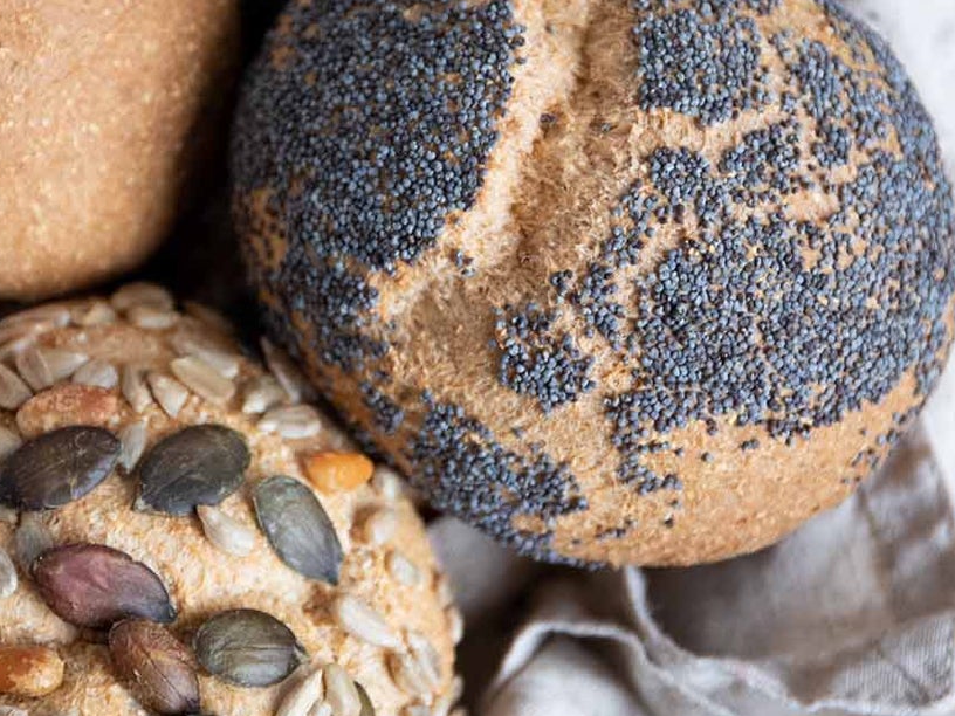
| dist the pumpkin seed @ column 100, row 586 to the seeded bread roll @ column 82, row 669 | 0.4 inches. |
